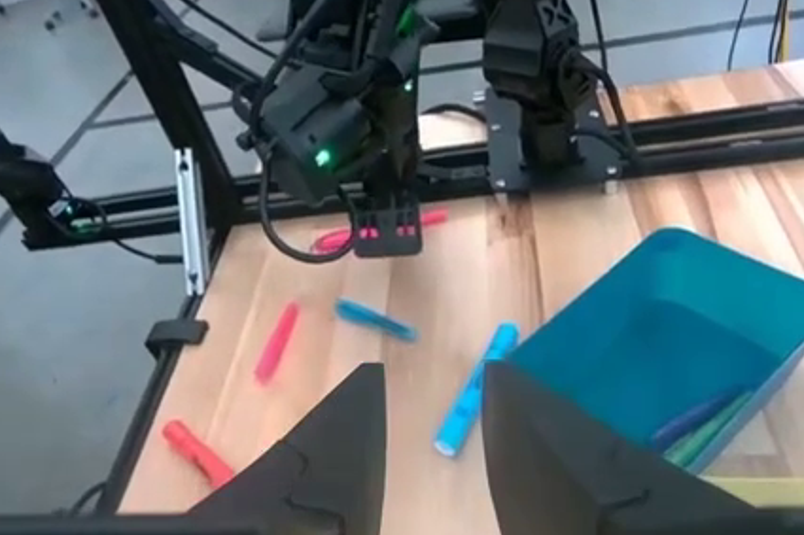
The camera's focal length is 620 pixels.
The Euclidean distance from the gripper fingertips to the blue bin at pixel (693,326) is 43.5 cm.
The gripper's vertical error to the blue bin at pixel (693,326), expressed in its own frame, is 14.3 cm down.
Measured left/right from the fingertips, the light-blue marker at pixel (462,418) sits 4.9 cm to the right.
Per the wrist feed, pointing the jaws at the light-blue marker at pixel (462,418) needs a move down.
